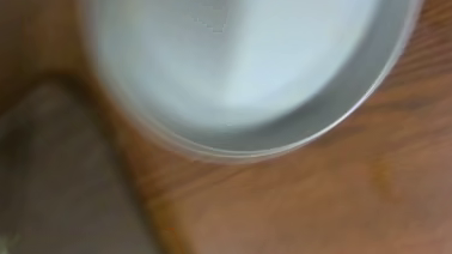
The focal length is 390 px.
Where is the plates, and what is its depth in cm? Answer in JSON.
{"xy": [252, 30], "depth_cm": 23.0}
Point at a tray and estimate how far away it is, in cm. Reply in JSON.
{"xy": [32, 237], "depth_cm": 38.9}
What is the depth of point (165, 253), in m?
0.309
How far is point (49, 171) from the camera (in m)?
0.355
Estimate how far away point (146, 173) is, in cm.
30.1
